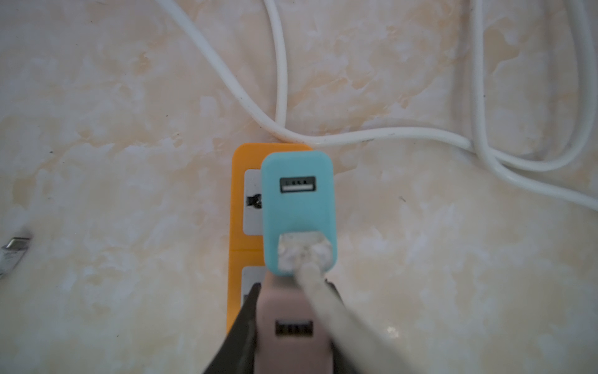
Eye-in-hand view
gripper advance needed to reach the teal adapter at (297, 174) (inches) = 0.3
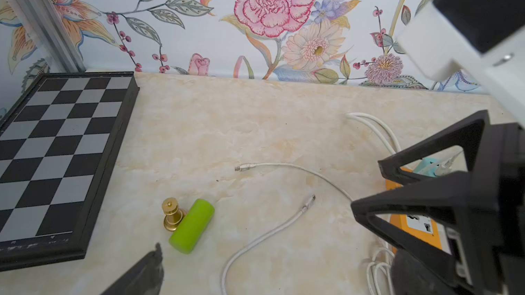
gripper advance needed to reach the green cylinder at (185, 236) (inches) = 5.2
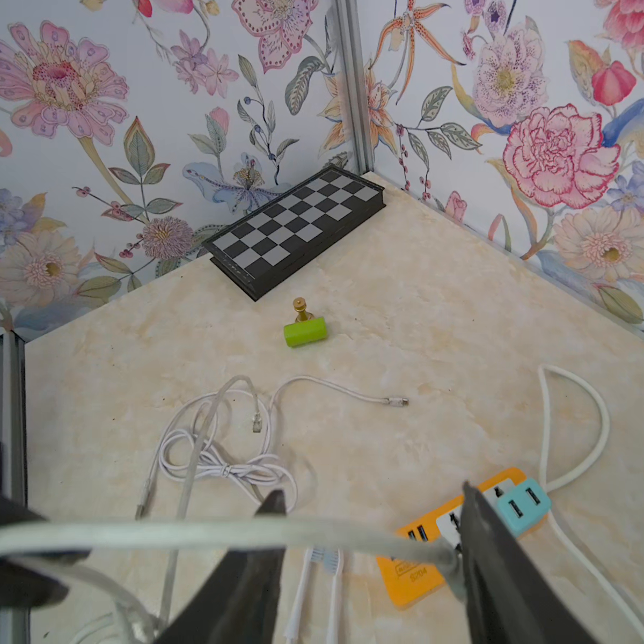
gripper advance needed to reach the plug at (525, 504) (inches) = 5.3
